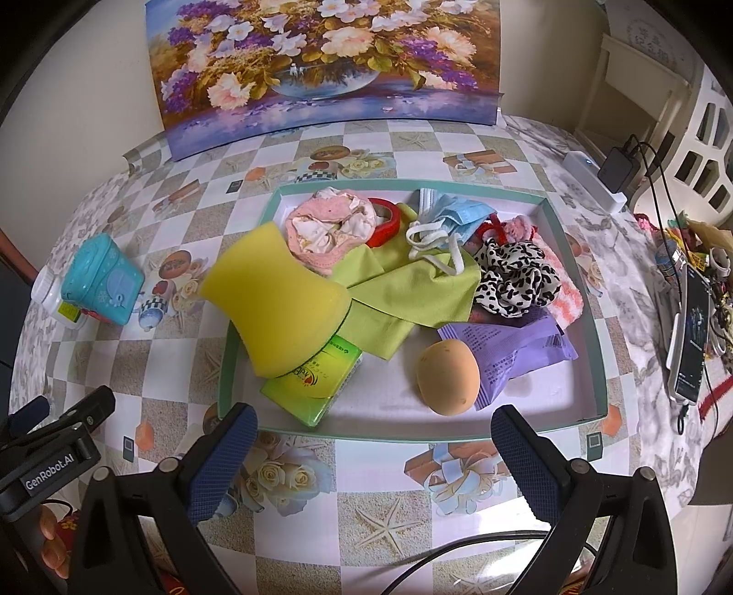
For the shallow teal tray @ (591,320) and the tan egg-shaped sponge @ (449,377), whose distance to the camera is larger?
the shallow teal tray
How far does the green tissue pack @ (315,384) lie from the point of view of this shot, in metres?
0.179 metres
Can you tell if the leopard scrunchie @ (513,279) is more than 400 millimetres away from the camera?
no
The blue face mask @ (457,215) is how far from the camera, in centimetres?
19.6 centimetres
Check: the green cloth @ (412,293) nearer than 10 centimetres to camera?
no
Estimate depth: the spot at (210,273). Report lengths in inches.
6.9 inches
